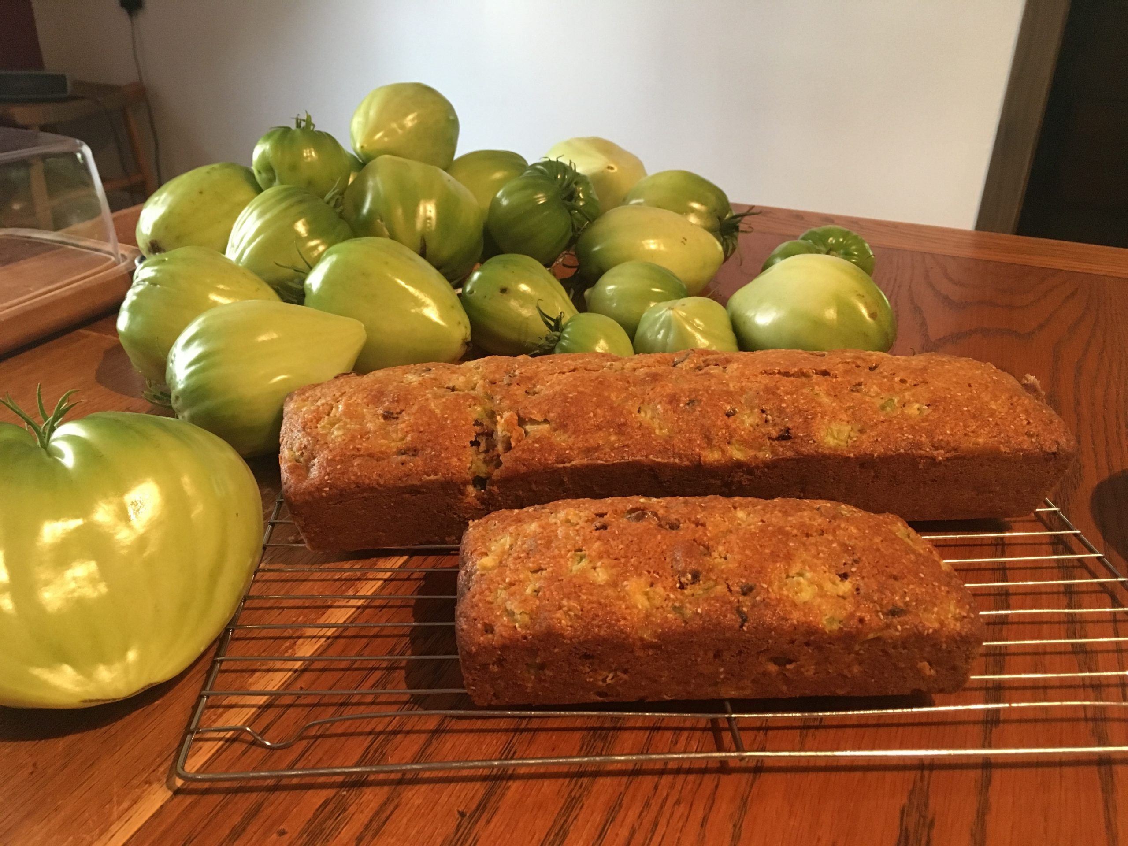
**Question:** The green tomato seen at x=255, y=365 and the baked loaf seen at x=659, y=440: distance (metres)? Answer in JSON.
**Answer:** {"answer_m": 0.157}

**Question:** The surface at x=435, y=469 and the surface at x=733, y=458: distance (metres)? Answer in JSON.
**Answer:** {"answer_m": 0.105}

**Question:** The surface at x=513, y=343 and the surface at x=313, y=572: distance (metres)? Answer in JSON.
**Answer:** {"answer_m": 0.150}

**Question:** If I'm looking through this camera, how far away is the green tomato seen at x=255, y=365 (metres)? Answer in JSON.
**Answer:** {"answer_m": 0.359}

